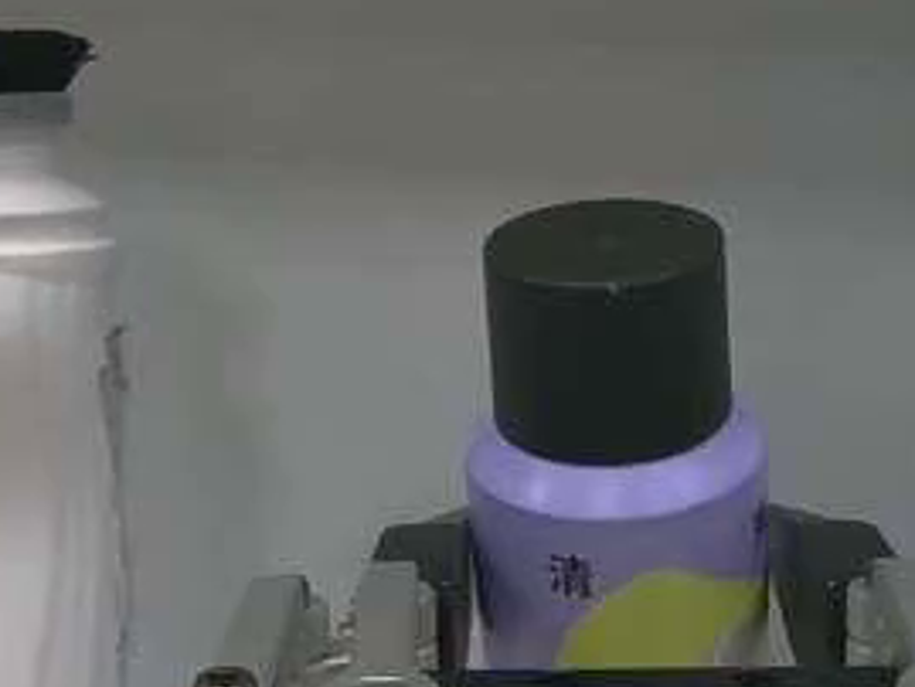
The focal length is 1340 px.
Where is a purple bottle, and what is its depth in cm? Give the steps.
Pixel: (613, 464)
Edge pixels: (481, 435), (760, 435)
Apparent size = 760 - 481 = 279 px
Actual size ≈ 4.3 cm
Distance from the camera = focal length × actual size / apparent size = 1340 × 4.3 / 279 = 20.7 cm
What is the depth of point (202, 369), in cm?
26.5
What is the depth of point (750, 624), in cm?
20.8
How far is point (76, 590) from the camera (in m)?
0.202
